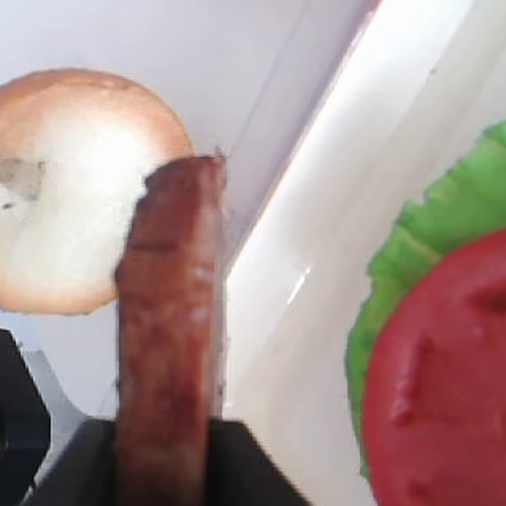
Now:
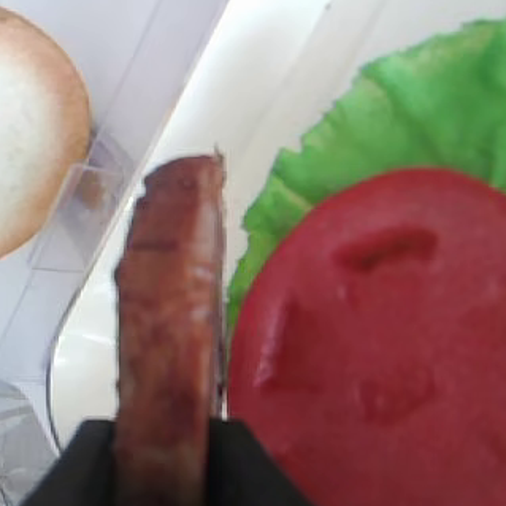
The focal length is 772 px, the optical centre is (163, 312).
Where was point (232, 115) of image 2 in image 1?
[341, 169]
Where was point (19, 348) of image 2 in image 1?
hidden
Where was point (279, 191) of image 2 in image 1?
[406, 240]
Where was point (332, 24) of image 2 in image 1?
[437, 87]
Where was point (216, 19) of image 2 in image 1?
[329, 85]
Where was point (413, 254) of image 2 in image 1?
out of view
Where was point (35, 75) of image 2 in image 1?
[150, 136]
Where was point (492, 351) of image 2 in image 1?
out of view
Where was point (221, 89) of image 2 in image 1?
[332, 147]
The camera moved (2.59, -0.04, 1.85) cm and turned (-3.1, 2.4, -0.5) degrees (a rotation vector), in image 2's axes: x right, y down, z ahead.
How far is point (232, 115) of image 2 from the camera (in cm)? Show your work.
In image 1: (341, 169)
Lens distortion: small
Corrected for the turn = (341, 169) rotated by (3.1, -2.4, 0.5) degrees = (311, 128)
Parallax in x = 311 − 232 = 79 px
Pixels from centre = 311 − 163 = 148 px
Depth = (focal length × move right − pixels from centre × move ahead) ÷ parallax = (772 × 2.59 − 148 × 1.85) ÷ 79 = (1999.48 − 273.8) ÷ 79 = 1725.68 ÷ 79 = 21.8 cm
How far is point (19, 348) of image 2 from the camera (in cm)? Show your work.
In image 1: hidden, so can't triangulate
Depth ≈ 31.8 cm
